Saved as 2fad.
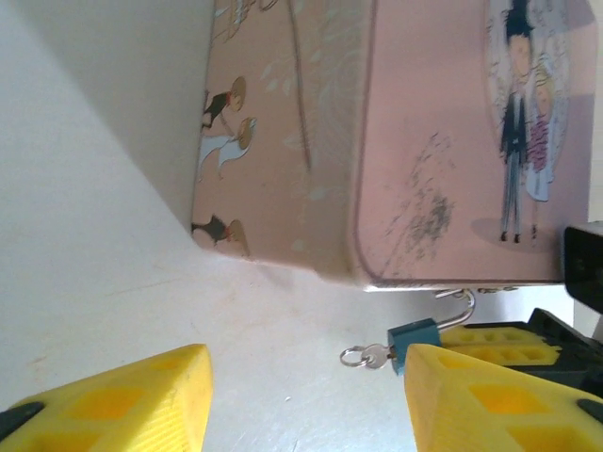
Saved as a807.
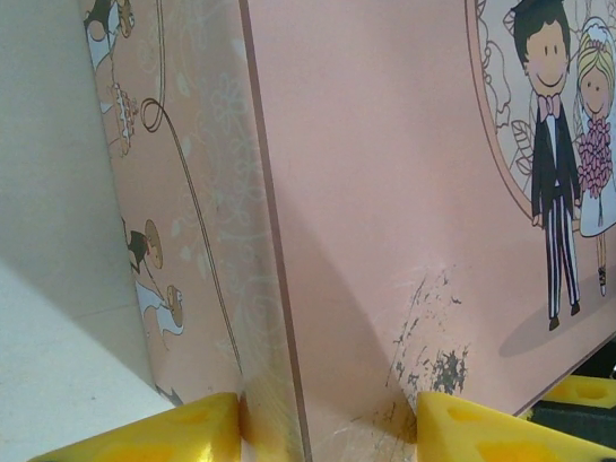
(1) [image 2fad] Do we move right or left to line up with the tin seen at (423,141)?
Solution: Right
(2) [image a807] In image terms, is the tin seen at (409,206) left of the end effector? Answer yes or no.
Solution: No
